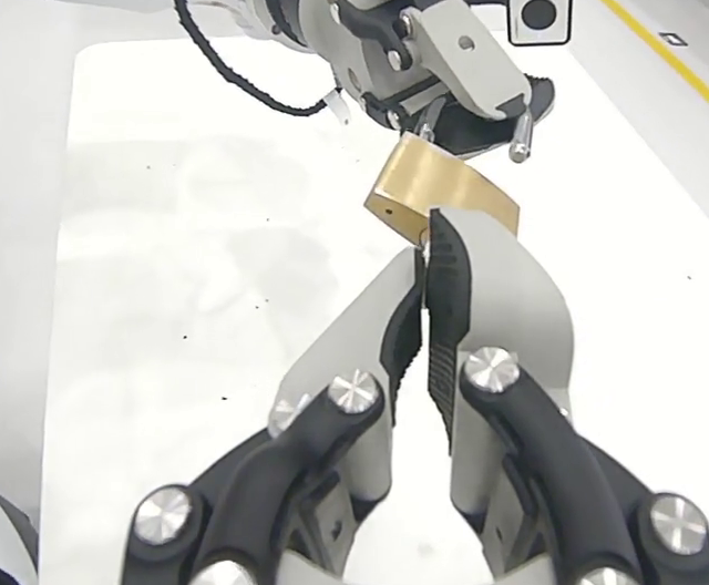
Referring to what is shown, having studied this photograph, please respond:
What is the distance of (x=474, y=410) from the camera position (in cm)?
8.7

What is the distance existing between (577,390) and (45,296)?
46.43 inches

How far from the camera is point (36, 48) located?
5.556 ft

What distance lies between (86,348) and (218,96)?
0.299 meters

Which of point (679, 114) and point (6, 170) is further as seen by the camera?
point (679, 114)

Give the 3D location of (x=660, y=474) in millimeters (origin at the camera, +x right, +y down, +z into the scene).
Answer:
(213, 126, 354)

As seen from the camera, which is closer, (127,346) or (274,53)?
(127,346)

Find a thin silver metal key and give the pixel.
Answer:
[420, 248]

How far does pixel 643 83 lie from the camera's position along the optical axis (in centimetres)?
199.8

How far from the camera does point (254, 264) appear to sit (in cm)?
43.4

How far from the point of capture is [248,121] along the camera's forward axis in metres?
0.531

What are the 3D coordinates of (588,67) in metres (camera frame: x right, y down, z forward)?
(0.979, -0.930, 2.020)

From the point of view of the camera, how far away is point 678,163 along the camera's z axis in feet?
5.634

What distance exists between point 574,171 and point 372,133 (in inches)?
8.40

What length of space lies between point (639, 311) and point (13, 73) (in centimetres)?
189.2

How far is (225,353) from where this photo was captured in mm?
390

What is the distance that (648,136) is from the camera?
5.859 ft

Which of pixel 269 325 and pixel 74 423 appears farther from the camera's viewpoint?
pixel 269 325
